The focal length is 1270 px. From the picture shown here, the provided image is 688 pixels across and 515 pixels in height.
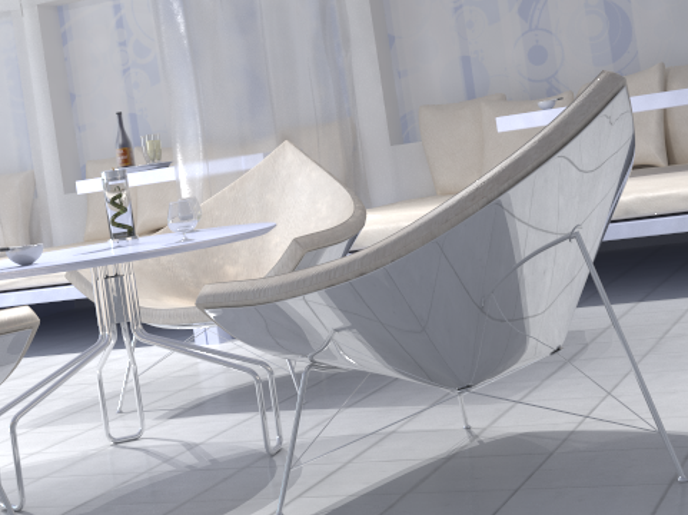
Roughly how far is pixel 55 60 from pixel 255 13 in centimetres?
257

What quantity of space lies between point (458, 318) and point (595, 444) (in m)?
0.59

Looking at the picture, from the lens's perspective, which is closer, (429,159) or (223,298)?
(223,298)

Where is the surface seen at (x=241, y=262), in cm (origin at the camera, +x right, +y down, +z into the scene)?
(-34, 1, 421)

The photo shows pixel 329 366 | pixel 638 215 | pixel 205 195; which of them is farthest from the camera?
pixel 205 195

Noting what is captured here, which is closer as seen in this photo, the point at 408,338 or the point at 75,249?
the point at 408,338

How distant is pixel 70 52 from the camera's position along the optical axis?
26.3 ft

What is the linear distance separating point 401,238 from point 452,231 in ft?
0.29

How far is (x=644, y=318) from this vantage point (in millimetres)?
4195

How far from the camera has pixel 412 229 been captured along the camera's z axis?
7.11 ft

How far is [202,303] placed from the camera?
241 cm

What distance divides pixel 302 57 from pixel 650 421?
149 inches

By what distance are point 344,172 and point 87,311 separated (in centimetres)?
200

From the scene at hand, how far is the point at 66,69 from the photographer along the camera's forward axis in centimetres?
804

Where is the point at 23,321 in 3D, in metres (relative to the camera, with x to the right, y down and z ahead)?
(-0.63, 0.12, 2.55)

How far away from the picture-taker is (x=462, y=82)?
22.8ft

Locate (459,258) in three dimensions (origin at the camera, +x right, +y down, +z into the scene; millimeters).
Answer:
(201, 1, 2204)

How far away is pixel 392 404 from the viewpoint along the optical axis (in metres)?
3.44

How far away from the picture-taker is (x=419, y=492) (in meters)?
2.52

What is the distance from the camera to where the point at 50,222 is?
7883 mm

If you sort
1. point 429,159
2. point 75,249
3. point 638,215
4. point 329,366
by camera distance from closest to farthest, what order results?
point 329,366
point 75,249
point 638,215
point 429,159

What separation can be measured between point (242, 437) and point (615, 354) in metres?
1.10

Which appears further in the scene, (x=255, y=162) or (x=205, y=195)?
(x=255, y=162)
